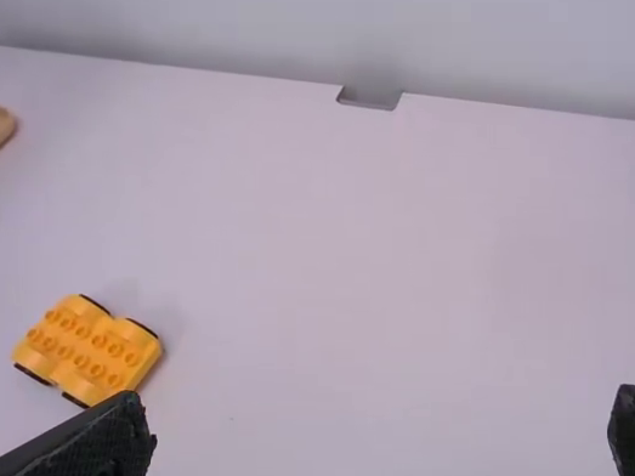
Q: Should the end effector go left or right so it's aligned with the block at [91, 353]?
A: Hmm, left.
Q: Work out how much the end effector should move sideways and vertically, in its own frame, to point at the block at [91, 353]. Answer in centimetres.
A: Move 19.1 centimeters left and 13.3 centimeters down.
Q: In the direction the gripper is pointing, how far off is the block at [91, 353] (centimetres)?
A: Around 18.0 centimeters to go.
